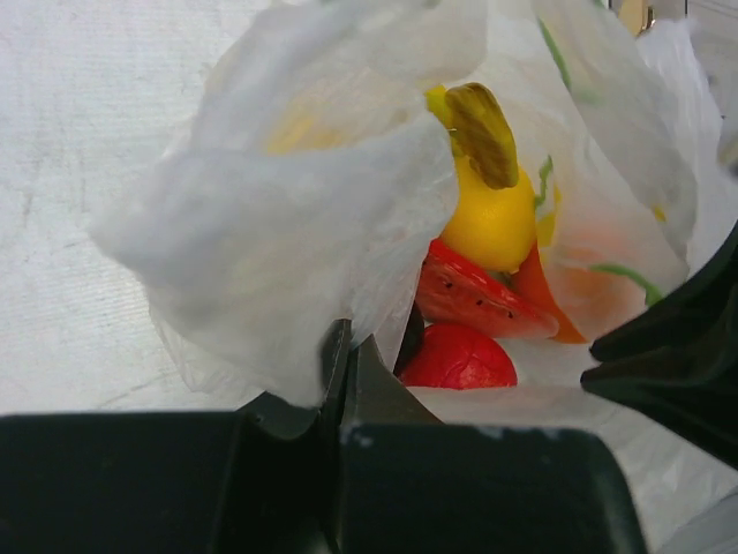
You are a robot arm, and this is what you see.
**Which one is more in the foreground, the surface at x=32, y=164 or the surface at x=453, y=519?**
The surface at x=453, y=519

**What distance separates the surface at x=66, y=73 from the camera? I need it in centimetres. A rough figure will do. Spell it out.**
Twenty-six centimetres

**camera to the surface at x=714, y=32 distance pls
I need it in centimetres. A rough figure will do. Spell it out.**
Forty-one centimetres

**Work out whether the surface at x=120, y=53 or the surface at x=534, y=371 is the more distant one.**
The surface at x=534, y=371

